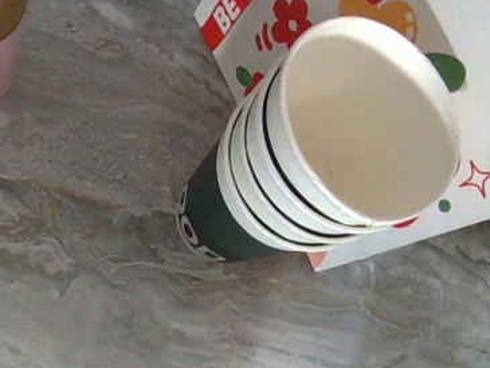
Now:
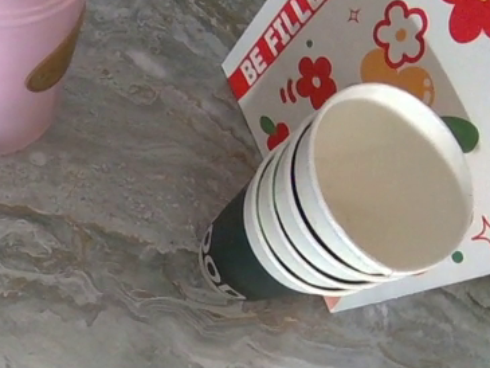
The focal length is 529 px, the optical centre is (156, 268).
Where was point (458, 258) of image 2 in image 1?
[445, 207]
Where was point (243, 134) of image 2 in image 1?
[219, 88]
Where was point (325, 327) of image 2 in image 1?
[310, 286]
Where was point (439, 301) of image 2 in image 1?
[428, 256]
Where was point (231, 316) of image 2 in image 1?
[212, 279]
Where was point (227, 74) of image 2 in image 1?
[200, 23]
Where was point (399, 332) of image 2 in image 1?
[387, 289]
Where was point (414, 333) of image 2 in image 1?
[402, 290]
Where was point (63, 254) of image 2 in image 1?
[31, 221]
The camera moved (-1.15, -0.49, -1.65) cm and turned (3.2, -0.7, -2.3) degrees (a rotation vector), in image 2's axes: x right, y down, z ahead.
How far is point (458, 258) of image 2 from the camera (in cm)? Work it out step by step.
Same point in image 1: (445, 207)
Lens distortion: small
With the camera's turn undone = (445, 207) rotated by (-3.2, 0.7, 2.3) degrees = (454, 248)
Parallax in y = 248 - 258 = -10 px
Pixels from centre = 248 - 268 = -20 px
Depth = (focal length · move down - pixels from centre · move ahead) / parallax = (529 · (-0.49) - (-20) · (-1.65)) / (-10) = (-259.21 - 33) / (-10) = -292.21 / (-10) = 29.2 cm
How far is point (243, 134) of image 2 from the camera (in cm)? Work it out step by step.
Same point in image 1: (219, 88)
Lens distortion: small
With the camera's turn undone = (219, 88) rotated by (-3.2, 0.7, 2.3) degrees = (231, 123)
Parallax in x = 231 - 243 = -12 px
Pixels from centre = 231 - 156 = 75 px
Depth = (focal length · move right - pixels from centre · move ahead) / parallax = (529 · (-1.15) - 75 · (-1.65)) / (-12) = (-608.35 - (-123.75)) / (-12) = -484.6 / (-12) = 40.4 cm
